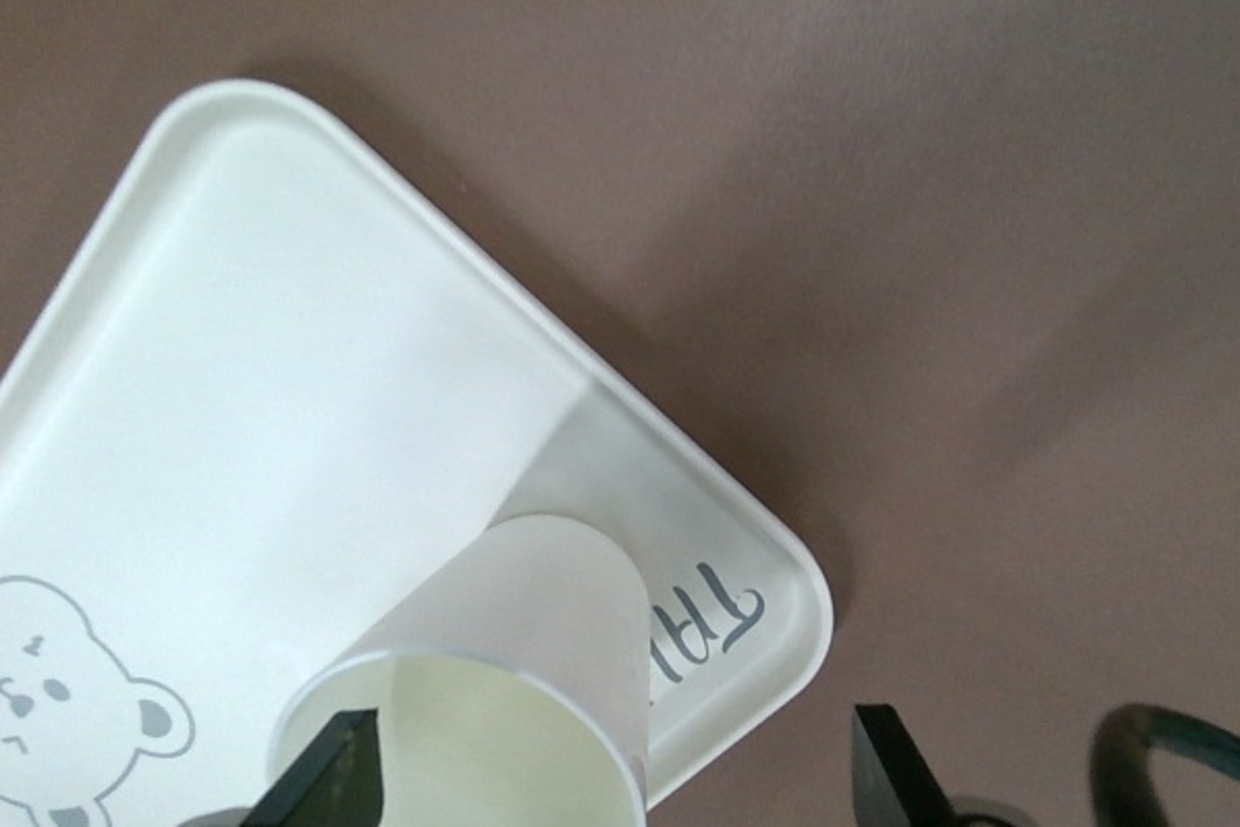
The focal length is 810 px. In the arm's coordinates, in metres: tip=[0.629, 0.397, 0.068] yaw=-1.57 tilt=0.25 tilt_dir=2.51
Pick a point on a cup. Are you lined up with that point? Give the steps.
Cup: at (547, 782)
Spot straight below the gripper: (634, 661)
Error right in the picture ~ -0.019 m
Error up in the picture ~ -0.028 m
Picture right, in the arm's axes = (cos(yaw), sin(yaw)) = (cos(-1.57), sin(-1.57)) = (0.001, -1.000)
Picture up, in the arm's axes = (-sin(yaw), cos(yaw)) = (1.000, 0.001)
Move = error right * picture right + error up * picture up = -0.019 * (0.001, -1.000) + (-0.028) * (1.000, 0.001) = (-0.028, 0.019) m
New position = tip + move = (0.629, 0.397) + (-0.028, 0.019) = (0.601, 0.416) m
Length of the move = sqrt((-0.028)**2 + 0.019**2) = 0.034 m
Lined up (within 0.02 m)? 0.034 >= 0.02, so no
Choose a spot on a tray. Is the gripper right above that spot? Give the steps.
Tray: at (279, 391)
Spot straight below the gripper: (634, 661)
Error right in the picture ~ -0.108 m
Error up in the picture ~ 0.048 m
Picture right, in the arm's axes = (cos(yaw), sin(yaw)) = (cos(-1.57), sin(-1.57)) = (0.001, -1.000)
Picture up, in the arm's axes = (-sin(yaw), cos(yaw)) = (1.000, 0.001)
Move = error right * picture right + error up * picture up = -0.108 * (0.001, -1.000) + 0.048 * (1.000, 0.001) = (0.048, 0.108) m
New position = tip + move = (0.629, 0.397) + (0.048, 0.108) = (0.677, 0.505) m
Length of the move = sqrt(0.048**2 + 0.108**2) = 0.118 m
Lined up (within 0.02 m)? 0.118 >= 0.02, so no
